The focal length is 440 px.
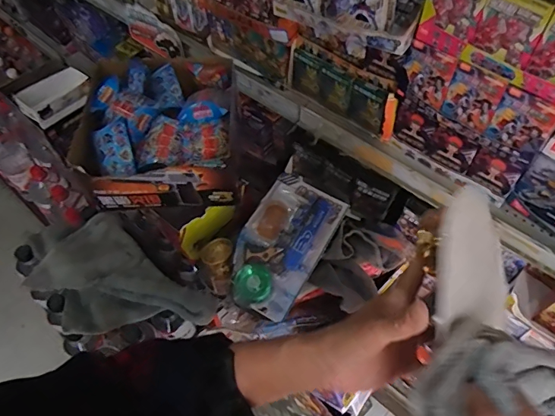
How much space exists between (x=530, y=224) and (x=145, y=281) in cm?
64.9

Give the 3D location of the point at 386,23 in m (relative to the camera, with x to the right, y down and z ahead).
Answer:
(0.152, -0.255, 0.604)

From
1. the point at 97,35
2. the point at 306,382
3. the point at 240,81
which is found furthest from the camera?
the point at 97,35

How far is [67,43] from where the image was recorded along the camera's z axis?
136.3 cm

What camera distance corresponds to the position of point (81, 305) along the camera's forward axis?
2.534ft

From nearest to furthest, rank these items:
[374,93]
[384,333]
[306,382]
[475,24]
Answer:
[384,333], [306,382], [475,24], [374,93]

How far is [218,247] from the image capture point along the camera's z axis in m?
0.74

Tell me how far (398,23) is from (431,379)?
53.2 cm

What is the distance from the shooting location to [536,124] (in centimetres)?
55.5

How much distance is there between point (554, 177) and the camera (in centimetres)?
61.8

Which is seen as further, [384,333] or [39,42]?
[39,42]

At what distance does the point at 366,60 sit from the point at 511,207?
1.091 feet

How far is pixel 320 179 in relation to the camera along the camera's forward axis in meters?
0.91

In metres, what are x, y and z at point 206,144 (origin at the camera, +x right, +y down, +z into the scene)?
(-0.109, -0.097, 0.681)

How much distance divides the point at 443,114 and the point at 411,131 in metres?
0.08

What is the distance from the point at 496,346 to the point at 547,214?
48.5cm

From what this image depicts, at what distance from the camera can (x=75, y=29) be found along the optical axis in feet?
4.20

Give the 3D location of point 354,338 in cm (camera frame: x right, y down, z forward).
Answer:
(5.4, 9.1, 30.3)

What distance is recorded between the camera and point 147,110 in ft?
2.28

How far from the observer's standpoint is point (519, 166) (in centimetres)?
62.2

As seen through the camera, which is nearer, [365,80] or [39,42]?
[365,80]

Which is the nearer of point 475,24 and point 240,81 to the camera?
point 475,24

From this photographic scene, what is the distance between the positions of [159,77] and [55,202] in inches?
27.96
